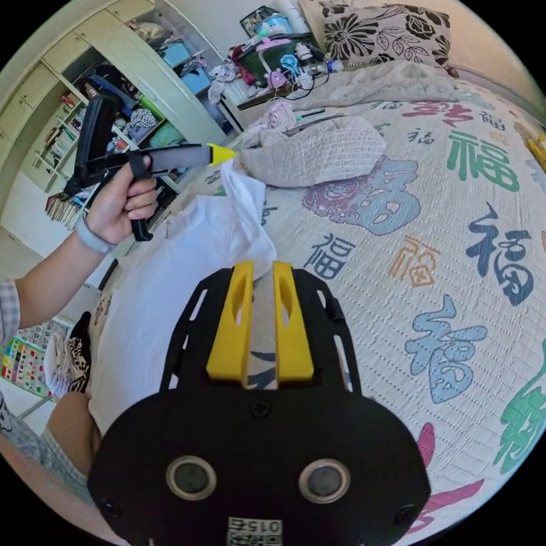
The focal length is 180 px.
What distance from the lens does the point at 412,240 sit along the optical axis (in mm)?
149

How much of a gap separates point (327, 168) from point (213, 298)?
8.62 inches

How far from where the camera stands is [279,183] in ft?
0.883

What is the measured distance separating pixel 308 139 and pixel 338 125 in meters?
0.055

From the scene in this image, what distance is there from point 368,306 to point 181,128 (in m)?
1.983

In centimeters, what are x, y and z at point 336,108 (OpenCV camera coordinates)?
(18.5, -45.3, 36.7)

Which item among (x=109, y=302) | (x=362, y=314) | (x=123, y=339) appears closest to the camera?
(x=362, y=314)

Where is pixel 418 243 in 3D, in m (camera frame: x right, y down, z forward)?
(0.142, -0.027, 0.145)

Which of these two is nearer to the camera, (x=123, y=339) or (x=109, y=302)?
(x=123, y=339)

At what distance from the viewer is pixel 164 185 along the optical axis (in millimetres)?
1498

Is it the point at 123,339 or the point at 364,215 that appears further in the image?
the point at 123,339

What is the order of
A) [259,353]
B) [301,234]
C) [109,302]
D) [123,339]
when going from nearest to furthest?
1. [259,353]
2. [301,234]
3. [123,339]
4. [109,302]

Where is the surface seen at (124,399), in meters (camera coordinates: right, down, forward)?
(-0.274, 0.242, 0.224)

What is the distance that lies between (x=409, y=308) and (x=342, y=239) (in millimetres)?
99

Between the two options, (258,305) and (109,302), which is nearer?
(258,305)

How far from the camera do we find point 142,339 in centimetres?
27.0

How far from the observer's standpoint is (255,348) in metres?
0.175

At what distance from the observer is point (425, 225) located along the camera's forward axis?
0.483 feet

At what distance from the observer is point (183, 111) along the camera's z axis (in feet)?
3.811

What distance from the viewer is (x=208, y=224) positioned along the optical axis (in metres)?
0.337

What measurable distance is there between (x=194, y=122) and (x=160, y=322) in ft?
6.270

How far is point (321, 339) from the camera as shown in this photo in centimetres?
7.1

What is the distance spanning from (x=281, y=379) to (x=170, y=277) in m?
0.324
